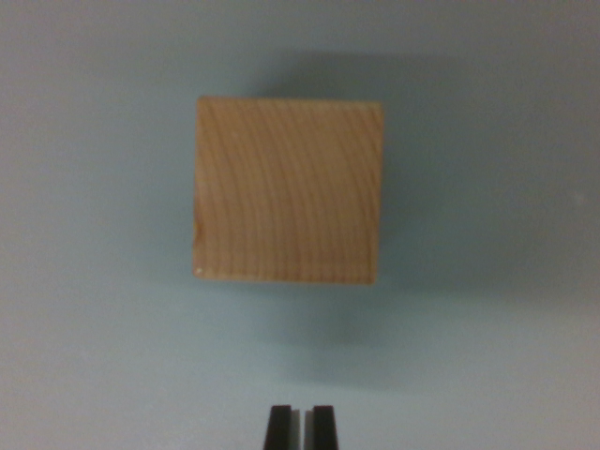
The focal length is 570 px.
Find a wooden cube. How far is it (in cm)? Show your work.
Location: (288, 192)
Endpoints: (195, 187), (380, 192)
Apparent size = √((380 − 195)² + (192 − 187)²) = 185 px
Physical size ≈ 4.4 cm
Depth = focal length × physical size / apparent size = 570 × 4.4 / 185 = 13.6 cm
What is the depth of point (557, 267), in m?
0.18
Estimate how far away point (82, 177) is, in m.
0.18
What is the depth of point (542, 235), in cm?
17.8
